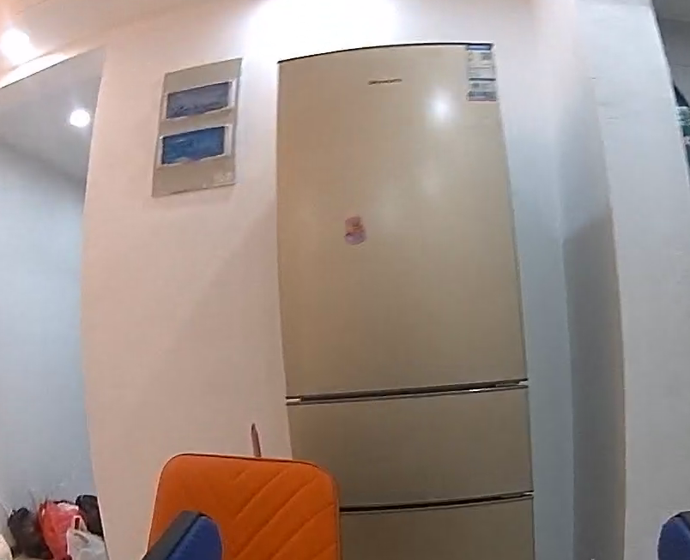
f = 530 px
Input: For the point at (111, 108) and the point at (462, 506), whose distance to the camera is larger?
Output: the point at (111, 108)
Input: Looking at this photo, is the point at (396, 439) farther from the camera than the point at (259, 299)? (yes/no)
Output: no
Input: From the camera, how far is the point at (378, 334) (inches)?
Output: about 43.7in
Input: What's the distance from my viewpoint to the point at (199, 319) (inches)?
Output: about 67.7in
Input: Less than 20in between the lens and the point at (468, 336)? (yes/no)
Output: no
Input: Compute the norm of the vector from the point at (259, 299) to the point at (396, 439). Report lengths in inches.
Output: about 30.7in
